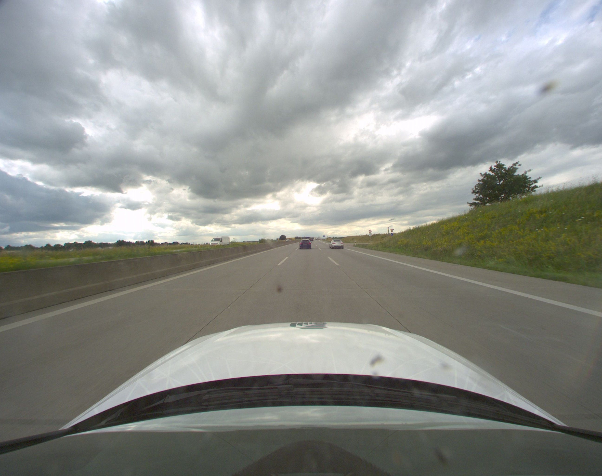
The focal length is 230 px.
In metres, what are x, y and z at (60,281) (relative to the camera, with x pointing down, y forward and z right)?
(1.12, 5.74, -6.23)

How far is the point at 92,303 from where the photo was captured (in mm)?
5621

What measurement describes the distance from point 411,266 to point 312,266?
5.30 m

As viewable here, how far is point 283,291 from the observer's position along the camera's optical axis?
6573mm

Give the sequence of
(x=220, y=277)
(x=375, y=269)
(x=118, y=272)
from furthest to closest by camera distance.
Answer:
(x=375, y=269) → (x=220, y=277) → (x=118, y=272)

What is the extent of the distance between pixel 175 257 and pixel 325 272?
23.6 feet

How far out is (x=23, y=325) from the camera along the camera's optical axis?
4.23m

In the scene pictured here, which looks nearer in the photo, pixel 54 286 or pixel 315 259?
pixel 54 286

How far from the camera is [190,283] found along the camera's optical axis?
7.98 metres

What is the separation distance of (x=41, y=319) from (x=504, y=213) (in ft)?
93.0

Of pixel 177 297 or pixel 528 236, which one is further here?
pixel 528 236

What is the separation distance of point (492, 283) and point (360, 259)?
969 centimetres

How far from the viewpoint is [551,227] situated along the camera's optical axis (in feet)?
46.2

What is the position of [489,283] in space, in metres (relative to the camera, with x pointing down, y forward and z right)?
(1.50, 7.30, 5.98)

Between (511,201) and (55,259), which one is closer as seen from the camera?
(55,259)

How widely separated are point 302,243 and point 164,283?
23899 millimetres

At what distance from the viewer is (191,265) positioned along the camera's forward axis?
12.0 m

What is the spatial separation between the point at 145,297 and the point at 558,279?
12954 millimetres

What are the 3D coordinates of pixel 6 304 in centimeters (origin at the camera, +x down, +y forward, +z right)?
(138, 463, -615)

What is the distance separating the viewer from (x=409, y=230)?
33.6m

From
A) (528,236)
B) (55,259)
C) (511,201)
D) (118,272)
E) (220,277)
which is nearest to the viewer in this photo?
(55,259)

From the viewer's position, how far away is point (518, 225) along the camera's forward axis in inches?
644

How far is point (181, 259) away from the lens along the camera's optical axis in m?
11.2
